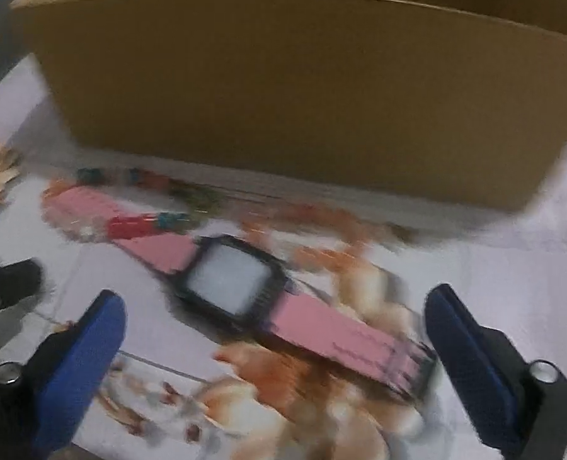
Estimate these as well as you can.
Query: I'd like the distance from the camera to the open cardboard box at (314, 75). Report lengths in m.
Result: 0.147 metres
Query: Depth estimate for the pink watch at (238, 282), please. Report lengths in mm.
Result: 158 millimetres
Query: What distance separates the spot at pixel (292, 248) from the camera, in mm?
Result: 186 millimetres
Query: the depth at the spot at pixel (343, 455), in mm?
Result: 134 millimetres
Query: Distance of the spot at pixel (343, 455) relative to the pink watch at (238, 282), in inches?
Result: 3.3 inches
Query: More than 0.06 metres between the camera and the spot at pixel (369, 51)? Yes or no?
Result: yes
